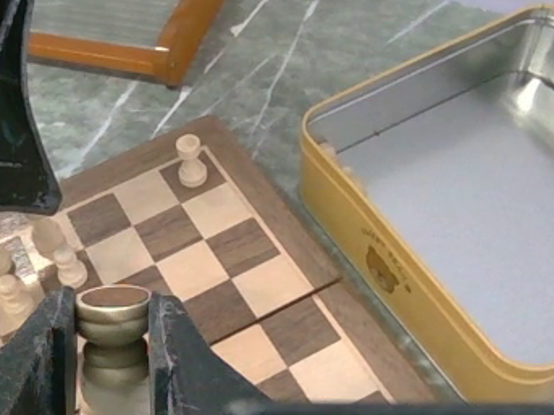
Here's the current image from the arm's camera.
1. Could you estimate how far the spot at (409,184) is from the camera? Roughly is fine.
0.44 meters, roughly.
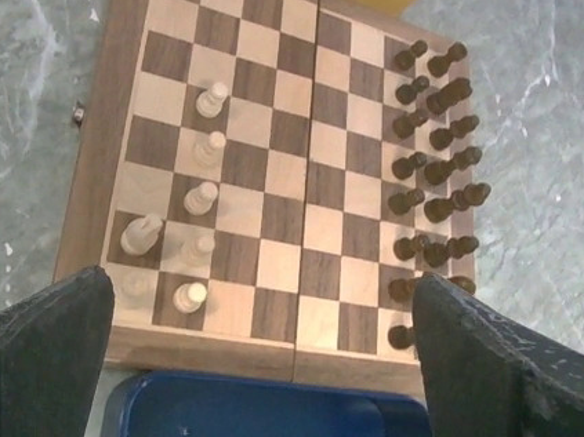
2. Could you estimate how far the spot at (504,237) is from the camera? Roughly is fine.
0.50 meters, roughly.
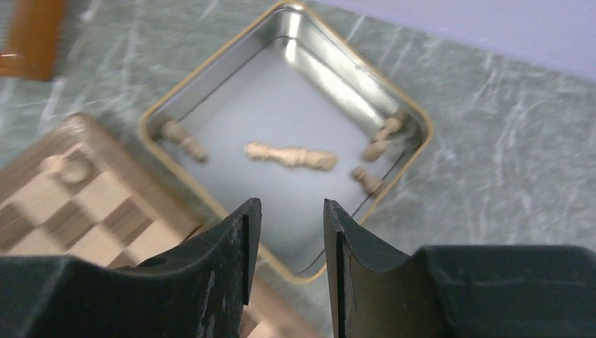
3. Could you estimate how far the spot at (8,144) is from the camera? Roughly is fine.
0.27 meters, roughly.
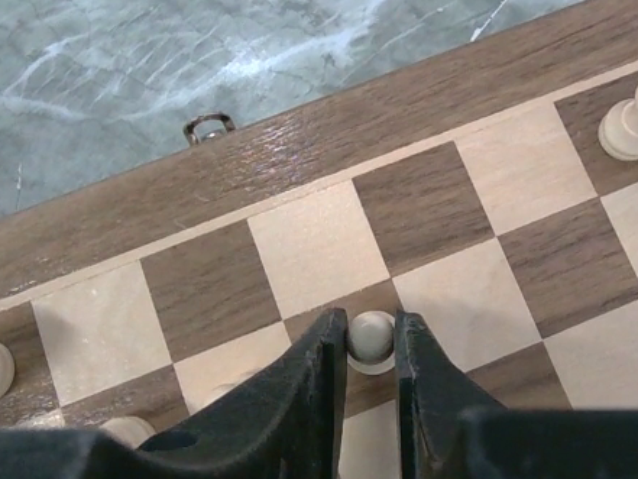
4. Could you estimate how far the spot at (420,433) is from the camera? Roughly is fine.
0.08 meters, roughly.
